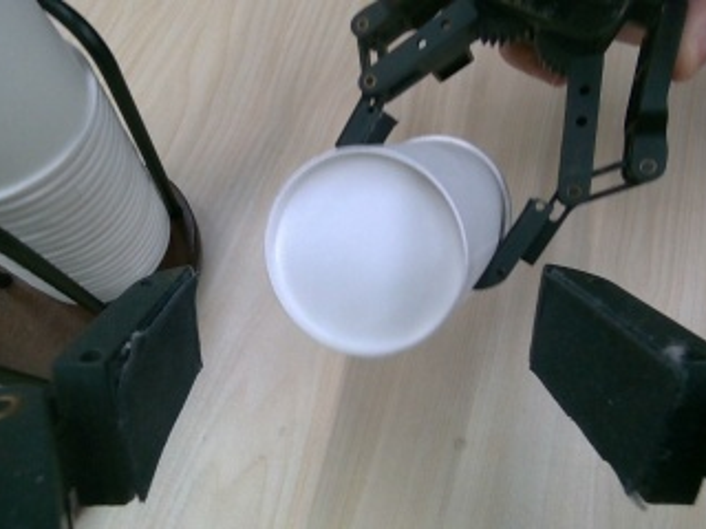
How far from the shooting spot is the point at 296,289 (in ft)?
0.433

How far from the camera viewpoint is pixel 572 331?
88 mm

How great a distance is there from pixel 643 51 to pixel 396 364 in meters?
0.162

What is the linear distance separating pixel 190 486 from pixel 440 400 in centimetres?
12.4

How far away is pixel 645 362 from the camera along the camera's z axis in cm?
7.1

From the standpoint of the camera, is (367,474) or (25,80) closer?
(25,80)

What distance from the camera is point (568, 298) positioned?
0.088m

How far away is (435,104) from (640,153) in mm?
169

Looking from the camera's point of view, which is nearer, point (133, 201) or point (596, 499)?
point (133, 201)

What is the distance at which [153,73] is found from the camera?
29.7 cm

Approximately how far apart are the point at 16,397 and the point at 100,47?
0.436 feet

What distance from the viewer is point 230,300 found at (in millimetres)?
246

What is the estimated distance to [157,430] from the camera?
76 millimetres

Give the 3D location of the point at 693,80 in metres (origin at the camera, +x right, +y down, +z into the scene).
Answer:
(0.230, -0.125, 0.338)

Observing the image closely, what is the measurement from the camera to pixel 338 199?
0.418ft

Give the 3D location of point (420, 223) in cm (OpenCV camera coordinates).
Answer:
(1.7, -1.0, 12.4)

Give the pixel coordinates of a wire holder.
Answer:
(126, 117)

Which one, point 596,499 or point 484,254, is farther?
point 596,499
